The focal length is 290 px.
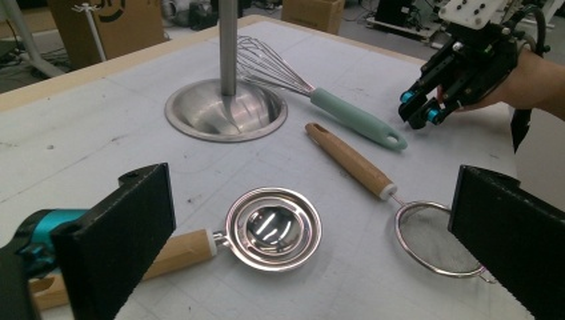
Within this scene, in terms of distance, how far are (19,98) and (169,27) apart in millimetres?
2213

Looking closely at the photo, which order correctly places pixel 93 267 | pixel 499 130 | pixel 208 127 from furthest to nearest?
pixel 499 130, pixel 208 127, pixel 93 267

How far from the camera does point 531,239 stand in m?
0.064

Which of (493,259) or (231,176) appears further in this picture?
(231,176)

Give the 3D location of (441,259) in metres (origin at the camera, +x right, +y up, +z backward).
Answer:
(0.125, -0.078, -0.223)

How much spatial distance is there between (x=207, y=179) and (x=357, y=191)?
0.460 ft

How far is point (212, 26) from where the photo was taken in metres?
2.193

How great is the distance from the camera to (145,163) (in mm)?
268

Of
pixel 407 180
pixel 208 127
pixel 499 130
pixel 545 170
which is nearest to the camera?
pixel 407 180

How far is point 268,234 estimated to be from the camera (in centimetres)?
20.8

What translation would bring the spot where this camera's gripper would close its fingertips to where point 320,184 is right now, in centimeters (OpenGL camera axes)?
(2.6, -1.8, -16.1)

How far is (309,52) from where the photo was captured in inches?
20.92

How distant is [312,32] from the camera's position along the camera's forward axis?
68.1cm

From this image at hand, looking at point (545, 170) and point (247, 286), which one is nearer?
point (247, 286)

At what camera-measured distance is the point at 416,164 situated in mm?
314

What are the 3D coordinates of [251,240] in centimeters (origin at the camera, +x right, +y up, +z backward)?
(-2.1, -5.7, -20.3)

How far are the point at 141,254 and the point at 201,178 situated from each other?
0.628 feet

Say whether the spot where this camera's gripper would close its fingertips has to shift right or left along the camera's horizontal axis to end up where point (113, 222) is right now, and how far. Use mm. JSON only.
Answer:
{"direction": "left", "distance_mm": 48}

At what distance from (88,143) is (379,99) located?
0.368 meters

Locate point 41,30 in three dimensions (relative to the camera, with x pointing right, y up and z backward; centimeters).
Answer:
(-177.5, 95.6, -212.3)

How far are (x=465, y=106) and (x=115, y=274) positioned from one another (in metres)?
0.386

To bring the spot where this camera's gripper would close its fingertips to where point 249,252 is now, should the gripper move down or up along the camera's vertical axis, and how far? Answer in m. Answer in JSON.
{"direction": "down", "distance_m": 0.057}

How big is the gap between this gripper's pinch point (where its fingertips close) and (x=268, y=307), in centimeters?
11.2

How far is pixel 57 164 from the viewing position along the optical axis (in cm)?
25.4

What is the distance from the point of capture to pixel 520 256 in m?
0.067

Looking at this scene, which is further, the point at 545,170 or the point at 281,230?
the point at 545,170

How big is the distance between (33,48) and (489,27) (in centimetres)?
226.5
